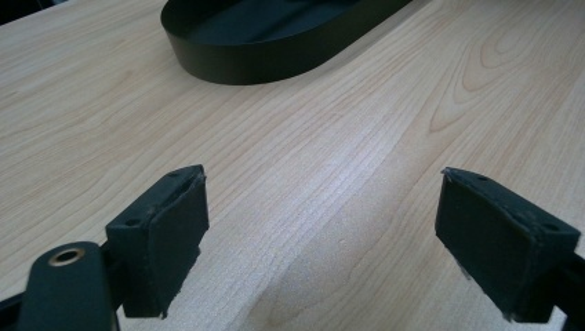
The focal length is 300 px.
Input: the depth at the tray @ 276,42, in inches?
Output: Approximately 7.7 inches.
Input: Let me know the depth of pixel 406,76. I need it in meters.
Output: I'd estimate 0.203 meters.
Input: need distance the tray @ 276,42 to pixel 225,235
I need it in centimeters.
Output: Around 12.7 centimeters, point to point.
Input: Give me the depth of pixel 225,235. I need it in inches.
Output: Estimated at 5.6 inches.
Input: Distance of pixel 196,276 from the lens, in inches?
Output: Pixel 196,276 sits about 5.2 inches away.
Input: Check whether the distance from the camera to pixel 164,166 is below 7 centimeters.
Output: Nope
